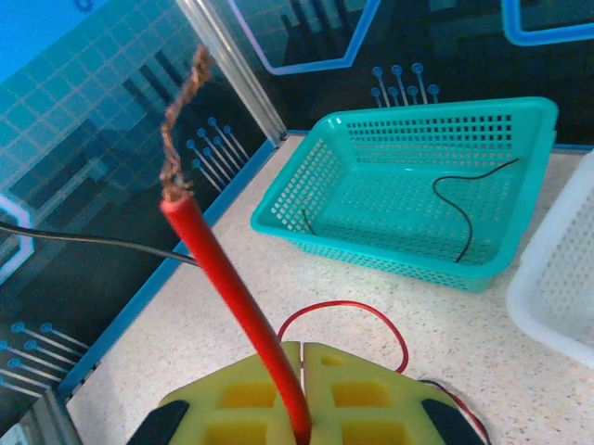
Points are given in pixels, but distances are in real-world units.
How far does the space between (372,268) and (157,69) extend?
556 mm

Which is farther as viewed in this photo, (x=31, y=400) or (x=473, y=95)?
(x=31, y=400)

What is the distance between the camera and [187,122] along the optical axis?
0.765 m

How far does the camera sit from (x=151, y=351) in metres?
0.622

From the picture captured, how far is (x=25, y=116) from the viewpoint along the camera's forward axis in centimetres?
57.6

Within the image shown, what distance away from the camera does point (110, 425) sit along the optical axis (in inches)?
22.08

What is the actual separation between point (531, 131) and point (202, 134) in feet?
2.018

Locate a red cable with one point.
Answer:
(232, 287)

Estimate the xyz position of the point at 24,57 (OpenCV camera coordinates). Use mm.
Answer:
(-426, -264, 560)

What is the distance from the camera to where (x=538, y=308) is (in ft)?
1.027

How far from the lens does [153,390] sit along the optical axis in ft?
1.850

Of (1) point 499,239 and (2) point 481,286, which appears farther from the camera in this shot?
(1) point 499,239

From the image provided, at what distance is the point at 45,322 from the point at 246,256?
38.8cm

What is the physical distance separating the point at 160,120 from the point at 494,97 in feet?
1.958

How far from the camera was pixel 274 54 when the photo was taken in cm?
72.6

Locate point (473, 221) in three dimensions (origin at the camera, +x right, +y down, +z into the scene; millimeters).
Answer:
(235, -7, 484)

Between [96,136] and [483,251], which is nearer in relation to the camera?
[483,251]

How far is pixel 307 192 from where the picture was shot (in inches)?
23.96
